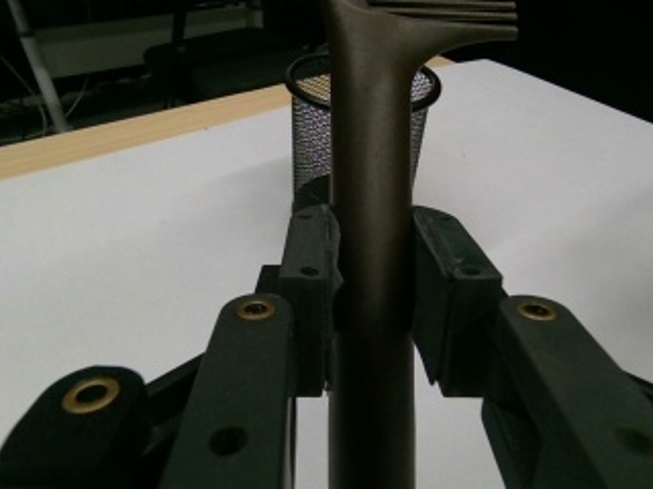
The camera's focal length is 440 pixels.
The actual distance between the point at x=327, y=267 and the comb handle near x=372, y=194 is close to 1.9 centimetres.
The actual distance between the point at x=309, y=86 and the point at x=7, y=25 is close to 158.8 centimetres.
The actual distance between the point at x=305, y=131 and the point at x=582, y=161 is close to 27.7 centimetres.
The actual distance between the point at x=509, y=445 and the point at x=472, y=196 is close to 29.5 centimetres.
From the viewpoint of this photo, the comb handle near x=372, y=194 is 8.6 centimetres away.
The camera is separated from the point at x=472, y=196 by 34.2 centimetres.
